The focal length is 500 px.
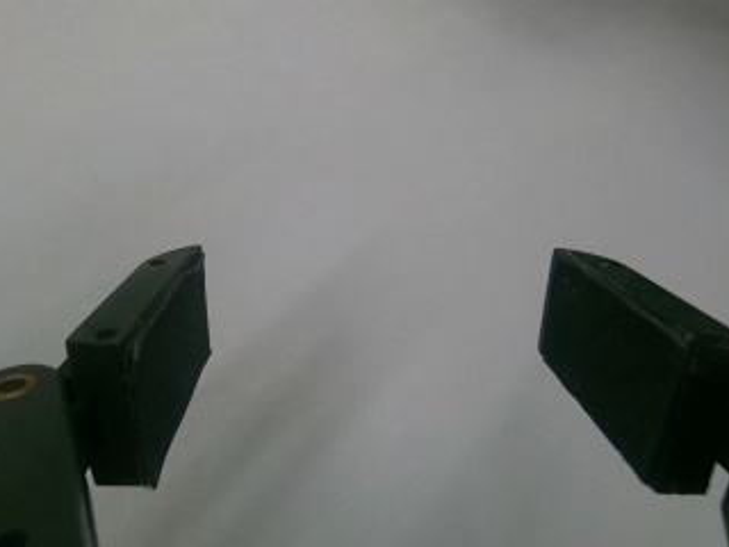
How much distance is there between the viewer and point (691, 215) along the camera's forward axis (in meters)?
0.24

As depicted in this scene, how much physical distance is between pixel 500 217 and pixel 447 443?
98 mm

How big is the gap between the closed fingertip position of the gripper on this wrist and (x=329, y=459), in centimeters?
6.7

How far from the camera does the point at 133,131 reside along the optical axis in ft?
0.62

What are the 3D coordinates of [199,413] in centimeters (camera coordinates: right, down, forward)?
(-5.0, 4.3, 14.7)

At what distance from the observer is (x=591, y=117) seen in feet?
0.85

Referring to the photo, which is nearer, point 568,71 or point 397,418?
point 397,418

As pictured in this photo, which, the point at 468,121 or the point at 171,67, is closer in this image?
the point at 171,67

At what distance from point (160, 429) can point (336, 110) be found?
6.96 inches

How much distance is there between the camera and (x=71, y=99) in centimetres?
19.1

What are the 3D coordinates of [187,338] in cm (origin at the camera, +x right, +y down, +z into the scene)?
(-3.3, 1.2, 8.9)

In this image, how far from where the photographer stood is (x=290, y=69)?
228 millimetres

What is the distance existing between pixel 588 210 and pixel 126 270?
193mm

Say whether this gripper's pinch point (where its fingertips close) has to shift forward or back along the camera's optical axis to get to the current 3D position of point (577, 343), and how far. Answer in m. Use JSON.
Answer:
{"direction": "back", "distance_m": 0.018}

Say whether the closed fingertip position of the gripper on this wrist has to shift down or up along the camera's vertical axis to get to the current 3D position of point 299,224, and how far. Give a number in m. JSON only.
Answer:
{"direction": "up", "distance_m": 0.021}

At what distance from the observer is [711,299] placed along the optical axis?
218mm

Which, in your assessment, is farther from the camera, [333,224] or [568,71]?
[568,71]

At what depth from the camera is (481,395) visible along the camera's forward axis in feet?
0.56

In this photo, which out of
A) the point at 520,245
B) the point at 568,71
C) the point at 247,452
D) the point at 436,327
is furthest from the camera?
the point at 568,71

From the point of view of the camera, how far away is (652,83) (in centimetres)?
28.8

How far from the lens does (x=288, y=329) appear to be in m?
0.17

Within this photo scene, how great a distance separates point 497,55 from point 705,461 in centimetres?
24.2

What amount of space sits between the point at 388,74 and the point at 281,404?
0.17 m

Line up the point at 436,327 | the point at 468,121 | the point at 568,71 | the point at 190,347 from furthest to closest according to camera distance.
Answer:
the point at 568,71 > the point at 468,121 > the point at 436,327 > the point at 190,347

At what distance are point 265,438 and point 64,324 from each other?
0.239 ft

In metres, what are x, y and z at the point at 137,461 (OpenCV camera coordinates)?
(-0.033, 0.027, 0.069)

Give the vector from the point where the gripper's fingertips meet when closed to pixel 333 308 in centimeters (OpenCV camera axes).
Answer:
(-1.2, 1.0, 6.2)
